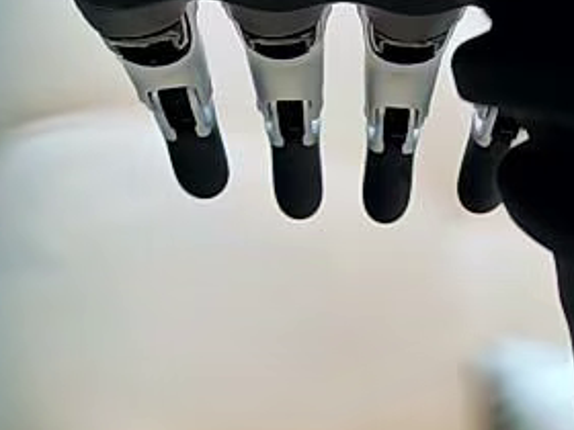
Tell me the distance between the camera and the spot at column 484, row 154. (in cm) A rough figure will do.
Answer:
16 centimetres
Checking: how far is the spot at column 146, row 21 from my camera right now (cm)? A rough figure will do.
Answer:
11 centimetres
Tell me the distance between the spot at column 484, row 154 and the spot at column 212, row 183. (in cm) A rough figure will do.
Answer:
7 centimetres
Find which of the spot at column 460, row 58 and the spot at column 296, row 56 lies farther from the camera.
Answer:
The spot at column 296, row 56
